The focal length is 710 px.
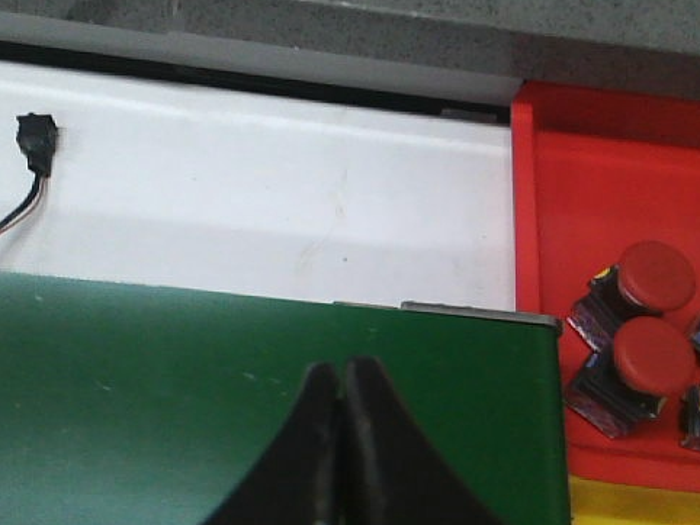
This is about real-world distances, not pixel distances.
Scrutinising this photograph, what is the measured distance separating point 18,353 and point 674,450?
1.082 feet

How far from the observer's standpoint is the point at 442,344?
0.337m

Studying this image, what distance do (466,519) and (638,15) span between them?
0.410 m

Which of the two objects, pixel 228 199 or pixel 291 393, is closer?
pixel 291 393

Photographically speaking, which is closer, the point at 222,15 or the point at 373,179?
the point at 222,15

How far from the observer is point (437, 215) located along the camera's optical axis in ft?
1.476

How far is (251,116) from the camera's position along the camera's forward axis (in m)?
0.473

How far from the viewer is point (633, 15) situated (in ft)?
1.352

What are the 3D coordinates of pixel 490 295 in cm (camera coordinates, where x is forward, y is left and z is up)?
(42.7, -8.3, -1.9)

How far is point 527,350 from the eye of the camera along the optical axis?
1.111 feet

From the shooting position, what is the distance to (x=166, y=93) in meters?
0.476

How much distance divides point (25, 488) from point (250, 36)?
26.9 centimetres

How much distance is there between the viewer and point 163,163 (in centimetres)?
45.1

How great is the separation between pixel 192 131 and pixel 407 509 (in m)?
0.419

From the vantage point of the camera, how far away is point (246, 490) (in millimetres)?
78

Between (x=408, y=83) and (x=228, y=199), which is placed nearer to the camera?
(x=228, y=199)

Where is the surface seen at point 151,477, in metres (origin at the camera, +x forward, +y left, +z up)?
(0.303, 0.082, -0.089)

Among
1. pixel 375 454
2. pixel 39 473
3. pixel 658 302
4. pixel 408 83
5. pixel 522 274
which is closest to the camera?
pixel 375 454

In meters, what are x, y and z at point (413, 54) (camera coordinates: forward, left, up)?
(0.422, -0.038, 0.125)

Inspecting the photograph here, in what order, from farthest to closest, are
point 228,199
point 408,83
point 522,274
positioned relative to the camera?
point 408,83, point 228,199, point 522,274

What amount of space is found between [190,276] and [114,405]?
115mm

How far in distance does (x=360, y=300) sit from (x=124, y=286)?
13.9 cm

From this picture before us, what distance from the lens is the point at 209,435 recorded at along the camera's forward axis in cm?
31.2
